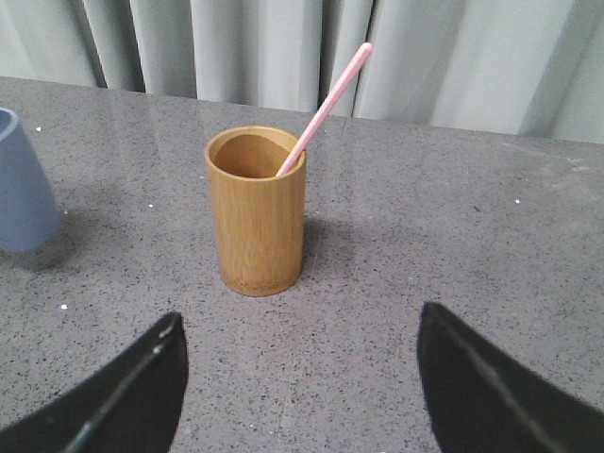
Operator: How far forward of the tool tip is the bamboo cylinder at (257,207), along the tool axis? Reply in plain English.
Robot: For the fingertips to be even with the bamboo cylinder at (257,207), the arm must advance 22.6 centimeters.
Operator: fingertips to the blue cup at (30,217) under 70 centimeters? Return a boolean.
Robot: True
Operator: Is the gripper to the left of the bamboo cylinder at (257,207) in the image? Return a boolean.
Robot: False
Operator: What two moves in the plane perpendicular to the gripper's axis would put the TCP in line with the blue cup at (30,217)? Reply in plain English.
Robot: To center the blue cup at (30,217) on the tool axis, the gripper moves 24.5 centimeters left and 7.8 centimeters down.
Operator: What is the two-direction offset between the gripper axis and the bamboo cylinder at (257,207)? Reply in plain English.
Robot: The in-plane displacement from the gripper axis to the bamboo cylinder at (257,207) amounts to 3.6 centimeters left and 4.4 centimeters down.
